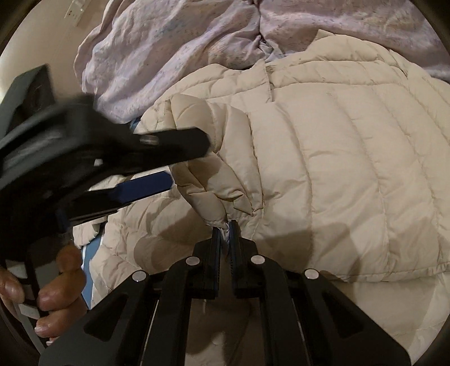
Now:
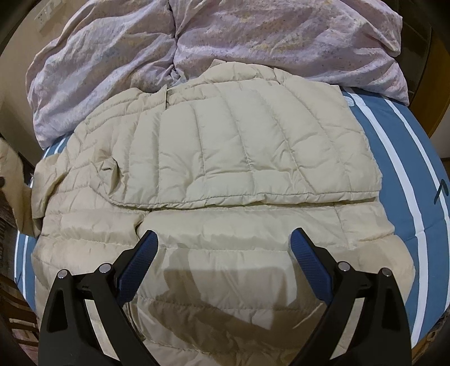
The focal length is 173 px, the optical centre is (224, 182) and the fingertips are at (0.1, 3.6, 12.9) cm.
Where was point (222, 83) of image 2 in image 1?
[340, 63]
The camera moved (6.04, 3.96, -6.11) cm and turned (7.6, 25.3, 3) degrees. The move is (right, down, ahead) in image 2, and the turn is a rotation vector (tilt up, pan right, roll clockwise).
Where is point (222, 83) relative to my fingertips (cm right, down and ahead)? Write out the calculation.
Same point in image 1: (340, 63)
Lens distortion: too large to triangulate
Estimated depth ≈ 25.5 cm
Right of the camera ≈ -0.3 cm
Down from the camera ≈ -16.4 cm
Offset = (right, down, depth) - fingertips = (-0.3, -16.4, 25.5) - (0.1, 3.6, 12.9) = (-0.4, -20.0, 12.6) cm
Would the fingertips close on that exact spot? no
